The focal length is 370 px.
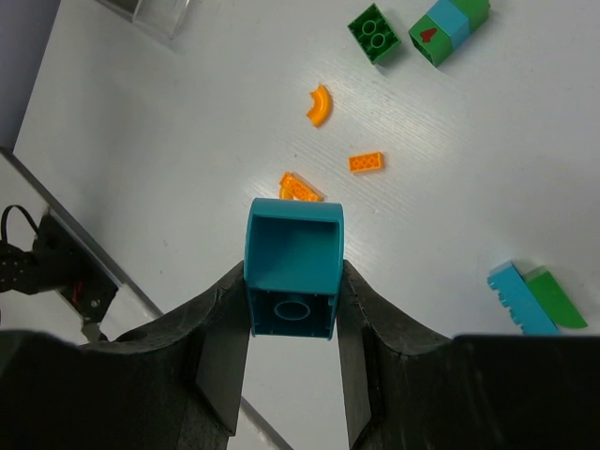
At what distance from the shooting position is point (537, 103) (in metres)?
0.305

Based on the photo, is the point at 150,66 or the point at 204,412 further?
the point at 150,66

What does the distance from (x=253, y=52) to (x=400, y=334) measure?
41.8 centimetres

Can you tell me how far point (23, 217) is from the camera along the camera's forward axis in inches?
24.66

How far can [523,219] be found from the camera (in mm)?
312

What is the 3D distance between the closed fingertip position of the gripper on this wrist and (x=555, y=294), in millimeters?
236

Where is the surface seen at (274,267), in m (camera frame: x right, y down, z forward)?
(-0.011, 0.015, 0.124)

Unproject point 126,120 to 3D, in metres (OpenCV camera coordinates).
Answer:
(-0.257, -0.145, 0.519)

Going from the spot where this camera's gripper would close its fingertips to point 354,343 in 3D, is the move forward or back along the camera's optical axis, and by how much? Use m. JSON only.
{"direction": "back", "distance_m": 0.062}

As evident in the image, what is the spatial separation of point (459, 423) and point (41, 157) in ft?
2.458

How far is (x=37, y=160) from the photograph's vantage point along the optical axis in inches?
24.31

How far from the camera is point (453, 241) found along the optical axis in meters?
0.337

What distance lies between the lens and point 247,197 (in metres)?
0.433

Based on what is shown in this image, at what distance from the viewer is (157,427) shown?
6.2cm

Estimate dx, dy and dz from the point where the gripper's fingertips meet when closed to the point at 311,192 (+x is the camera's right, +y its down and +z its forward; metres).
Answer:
(0.010, -0.050, 0.241)

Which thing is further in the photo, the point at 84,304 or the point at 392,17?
the point at 84,304

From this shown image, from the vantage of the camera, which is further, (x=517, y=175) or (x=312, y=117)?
(x=312, y=117)

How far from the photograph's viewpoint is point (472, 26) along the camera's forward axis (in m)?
0.313

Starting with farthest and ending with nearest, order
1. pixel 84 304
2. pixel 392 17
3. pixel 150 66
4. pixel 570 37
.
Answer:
pixel 84 304 > pixel 150 66 > pixel 392 17 > pixel 570 37

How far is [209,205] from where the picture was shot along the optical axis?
458 mm

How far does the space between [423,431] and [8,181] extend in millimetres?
810

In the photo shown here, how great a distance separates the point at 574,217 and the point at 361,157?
187 mm

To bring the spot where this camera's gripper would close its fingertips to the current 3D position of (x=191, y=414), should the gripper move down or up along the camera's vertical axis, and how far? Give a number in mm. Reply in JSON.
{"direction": "down", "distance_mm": 20}

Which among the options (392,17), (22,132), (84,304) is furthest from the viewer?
(22,132)

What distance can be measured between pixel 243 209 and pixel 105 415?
39.3 cm

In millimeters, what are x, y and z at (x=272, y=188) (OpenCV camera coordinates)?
(-40, -38, 418)

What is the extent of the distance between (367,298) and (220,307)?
39 millimetres
